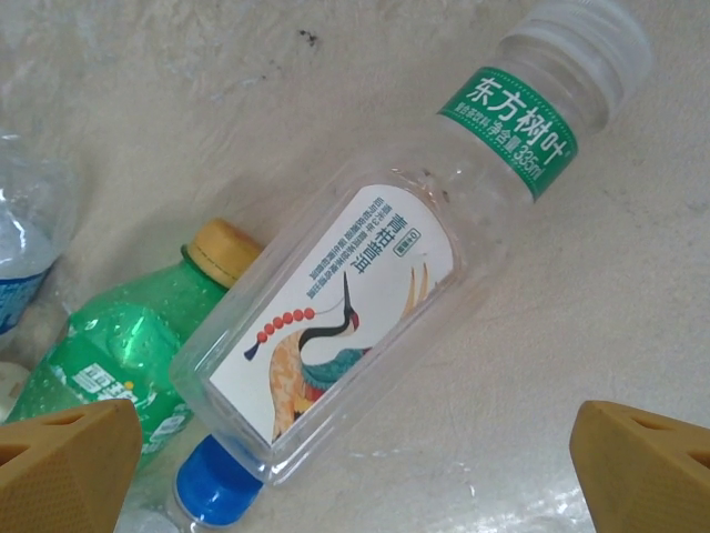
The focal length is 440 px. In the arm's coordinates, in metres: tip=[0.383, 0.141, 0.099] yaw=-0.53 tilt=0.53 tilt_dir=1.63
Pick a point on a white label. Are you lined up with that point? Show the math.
White label: at (383, 255)
Spot straight below the gripper: (386, 385)
Error right in the image ≈ 0.000 m
Error up in the image ≈ 0.035 m
Image right, in the arm's axes = (cos(yaw), sin(yaw)) = (cos(-0.53), sin(-0.53)) = (0.863, -0.506)
Image up, in the arm's axes = (-sin(yaw), cos(yaw)) = (0.506, 0.863)
Move = error right × image right + error up × image up = 0.000 × (0.863, -0.506) + 0.035 × (0.506, 0.863) = (0.018, 0.030) m
Target = tip + move = (0.383, 0.141) + (0.018, 0.030) = (0.401, 0.171) m
Distance to move = √(0.018² + 0.030²) = 0.035 m
Lined up (within 0.02 m)? 0.035 ≥ 0.02, so no
